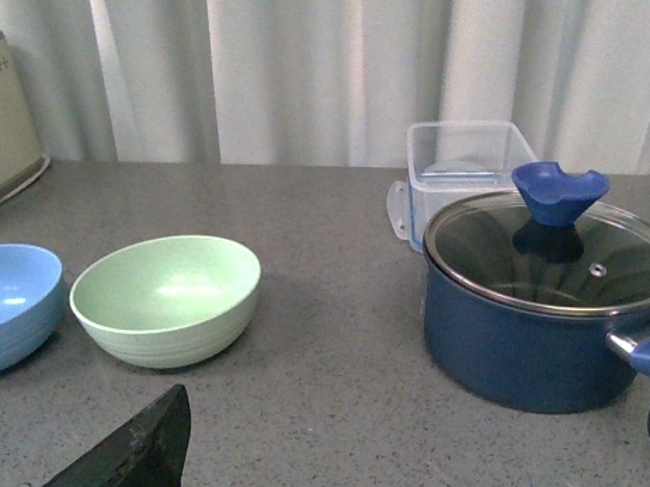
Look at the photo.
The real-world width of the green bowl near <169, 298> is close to five inches.
